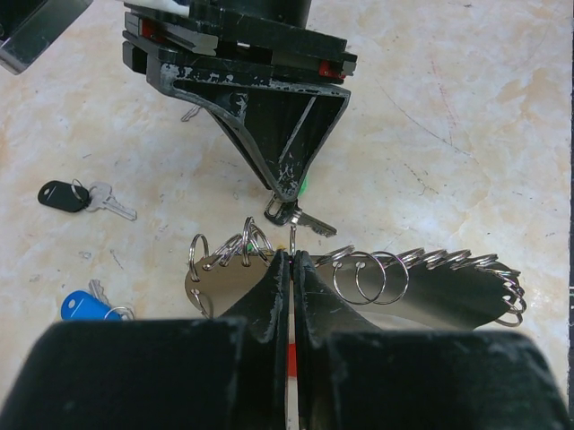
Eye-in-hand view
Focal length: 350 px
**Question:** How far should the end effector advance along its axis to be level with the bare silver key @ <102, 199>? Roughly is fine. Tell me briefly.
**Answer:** The bare silver key @ <102, 199> is 10 cm ahead.

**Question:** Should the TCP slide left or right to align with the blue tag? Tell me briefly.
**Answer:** Left, that's it.

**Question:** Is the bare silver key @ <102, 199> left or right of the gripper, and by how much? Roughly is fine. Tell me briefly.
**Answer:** Estimate: 15 cm left.

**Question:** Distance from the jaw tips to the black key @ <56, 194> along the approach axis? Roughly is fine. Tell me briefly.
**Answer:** Around 10 cm to go.

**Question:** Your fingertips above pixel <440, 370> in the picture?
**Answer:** Yes.

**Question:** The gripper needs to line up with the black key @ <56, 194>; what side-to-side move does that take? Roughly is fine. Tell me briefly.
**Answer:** For the black key @ <56, 194>: 19 cm left.

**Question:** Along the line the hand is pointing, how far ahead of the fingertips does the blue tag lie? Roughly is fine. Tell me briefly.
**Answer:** Something like 2 cm.

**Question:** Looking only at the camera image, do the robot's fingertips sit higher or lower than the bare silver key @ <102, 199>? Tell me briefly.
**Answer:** In the camera image, the robot's fingertips appear lower than the bare silver key @ <102, 199>.

